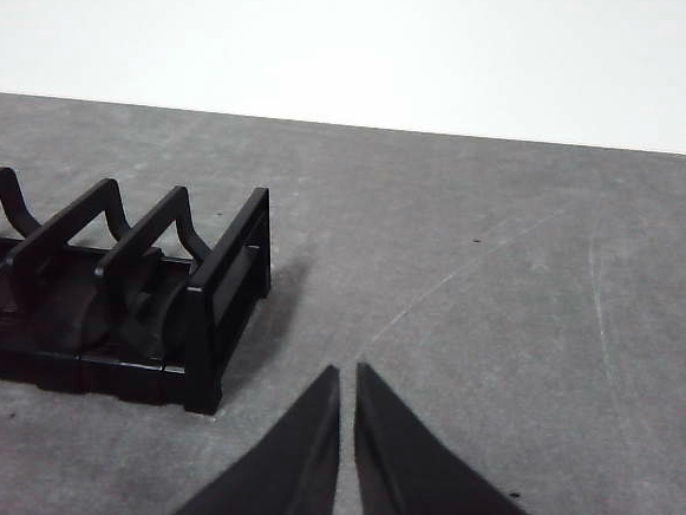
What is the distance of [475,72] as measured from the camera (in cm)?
67.6

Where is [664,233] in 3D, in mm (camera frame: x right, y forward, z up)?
(299, 497, 23)

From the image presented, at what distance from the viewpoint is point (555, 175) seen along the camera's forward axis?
0.610 metres

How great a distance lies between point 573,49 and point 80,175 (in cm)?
57.9

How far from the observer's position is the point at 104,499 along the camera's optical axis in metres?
0.236

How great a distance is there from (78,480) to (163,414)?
1.91 inches

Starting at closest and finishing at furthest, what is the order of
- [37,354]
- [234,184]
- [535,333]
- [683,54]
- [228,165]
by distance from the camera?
[37,354] < [535,333] < [234,184] < [228,165] < [683,54]

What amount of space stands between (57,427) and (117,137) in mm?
444

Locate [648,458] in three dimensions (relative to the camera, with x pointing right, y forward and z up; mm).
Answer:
(155, 271, -102)

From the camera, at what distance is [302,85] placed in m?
0.710

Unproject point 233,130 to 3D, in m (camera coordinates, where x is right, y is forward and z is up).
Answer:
(-0.141, 0.682, 0.163)

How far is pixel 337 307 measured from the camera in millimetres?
367

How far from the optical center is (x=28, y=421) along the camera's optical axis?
0.270 meters

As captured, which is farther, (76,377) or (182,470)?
(76,377)

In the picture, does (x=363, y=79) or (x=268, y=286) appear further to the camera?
(x=363, y=79)

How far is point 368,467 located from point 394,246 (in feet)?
1.162

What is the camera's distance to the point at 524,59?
2.168 feet

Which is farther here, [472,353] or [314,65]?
[314,65]

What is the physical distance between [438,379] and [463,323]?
0.061 meters

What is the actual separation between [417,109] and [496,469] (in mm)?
540

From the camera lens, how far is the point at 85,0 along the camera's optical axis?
68.6cm

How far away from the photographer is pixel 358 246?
443mm

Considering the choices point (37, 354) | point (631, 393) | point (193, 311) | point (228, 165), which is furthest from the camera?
point (228, 165)
